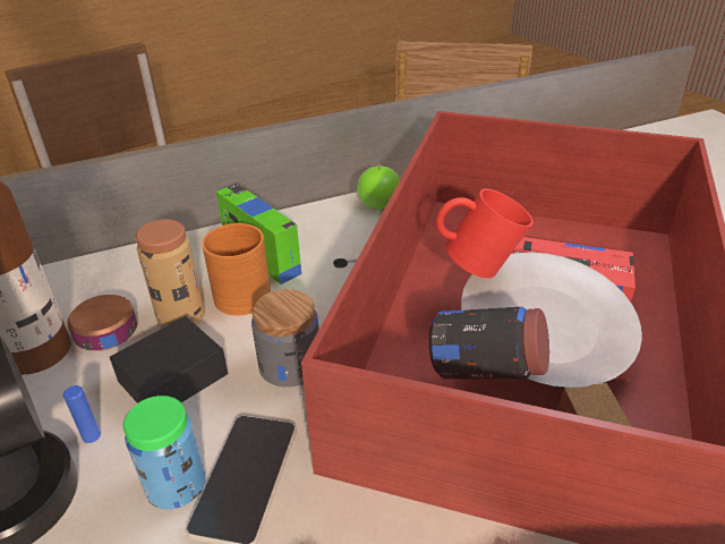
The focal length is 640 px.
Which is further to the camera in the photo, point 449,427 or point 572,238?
point 572,238

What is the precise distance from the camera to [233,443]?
0.716 m

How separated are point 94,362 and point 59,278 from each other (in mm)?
217

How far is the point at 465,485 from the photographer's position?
2.045 ft

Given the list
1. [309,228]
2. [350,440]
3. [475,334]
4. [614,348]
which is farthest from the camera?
[309,228]

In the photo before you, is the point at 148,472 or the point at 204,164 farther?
the point at 204,164

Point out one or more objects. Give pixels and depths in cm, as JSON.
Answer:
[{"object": "mug", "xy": [239, 271], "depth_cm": 86.0}, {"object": "box", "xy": [269, 224], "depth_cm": 92.3}, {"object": "phone", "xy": [242, 482], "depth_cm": 67.6}]

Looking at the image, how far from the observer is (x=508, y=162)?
105.2 cm

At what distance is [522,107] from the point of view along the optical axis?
1349 mm

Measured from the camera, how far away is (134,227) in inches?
45.13

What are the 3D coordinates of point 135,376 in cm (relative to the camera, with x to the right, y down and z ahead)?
(-26.7, 12.3, 75.0)

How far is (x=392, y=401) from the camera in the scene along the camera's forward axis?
0.583 meters

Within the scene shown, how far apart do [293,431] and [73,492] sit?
238 millimetres

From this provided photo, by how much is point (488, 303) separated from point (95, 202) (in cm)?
69.4

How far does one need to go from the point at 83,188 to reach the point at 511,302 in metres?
0.727

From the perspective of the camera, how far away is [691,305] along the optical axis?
0.818 meters

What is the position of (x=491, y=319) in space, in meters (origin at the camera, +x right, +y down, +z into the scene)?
(0.139, 0.051, 0.687)

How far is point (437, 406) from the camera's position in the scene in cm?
56.8
